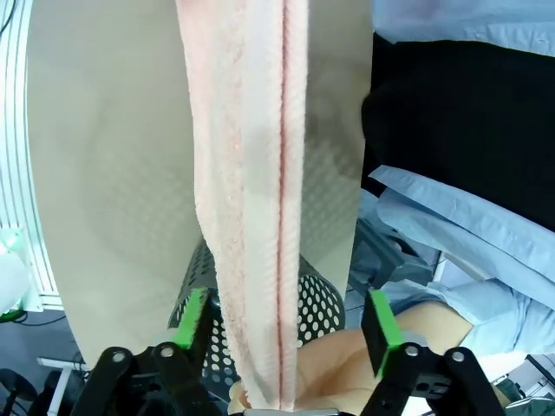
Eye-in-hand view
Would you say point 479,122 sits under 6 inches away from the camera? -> No.
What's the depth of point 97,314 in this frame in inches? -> 21.0 inches.
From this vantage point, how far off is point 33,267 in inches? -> 24.0 inches.
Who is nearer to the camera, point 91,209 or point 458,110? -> Point 458,110.
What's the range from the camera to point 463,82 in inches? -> 13.4 inches.
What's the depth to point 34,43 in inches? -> 13.8 inches.
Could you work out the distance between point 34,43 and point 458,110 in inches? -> 26.2 inches.
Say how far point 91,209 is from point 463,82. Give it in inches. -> 23.7 inches.
